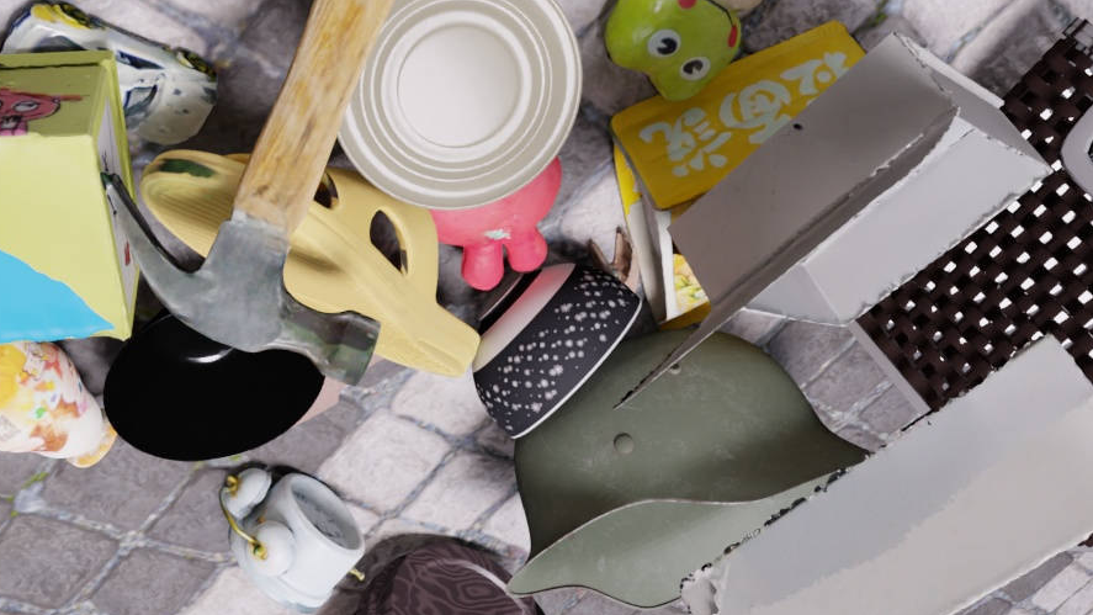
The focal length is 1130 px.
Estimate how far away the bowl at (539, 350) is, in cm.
71.7
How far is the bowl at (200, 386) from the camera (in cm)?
65.5
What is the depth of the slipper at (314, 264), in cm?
61.5
